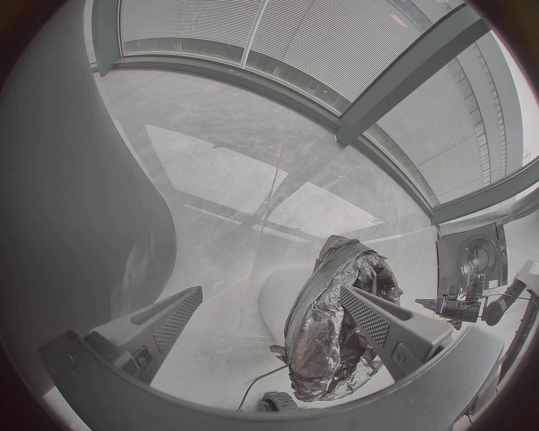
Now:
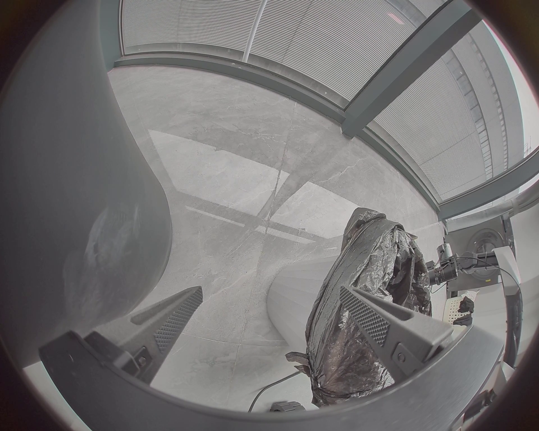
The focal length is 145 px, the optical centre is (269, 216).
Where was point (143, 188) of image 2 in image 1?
[155, 216]
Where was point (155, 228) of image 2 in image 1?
[165, 246]
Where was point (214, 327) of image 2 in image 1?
[213, 324]
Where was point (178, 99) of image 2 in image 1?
[177, 109]
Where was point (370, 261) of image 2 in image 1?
[332, 283]
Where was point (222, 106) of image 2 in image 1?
[220, 117]
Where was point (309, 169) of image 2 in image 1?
[301, 181]
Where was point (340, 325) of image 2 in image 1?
[304, 328]
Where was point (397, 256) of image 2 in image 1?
[358, 279]
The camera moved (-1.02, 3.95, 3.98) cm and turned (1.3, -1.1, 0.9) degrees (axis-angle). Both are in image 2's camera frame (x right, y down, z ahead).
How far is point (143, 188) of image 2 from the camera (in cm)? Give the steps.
Same point in image 1: (155, 216)
Lens distortion: too large to triangulate
Depth by eye ≈ 13.7 cm
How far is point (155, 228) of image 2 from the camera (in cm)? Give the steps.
Same point in image 1: (165, 246)
Lens distortion: too large to triangulate
Depth by eye ≈ 16.5 cm
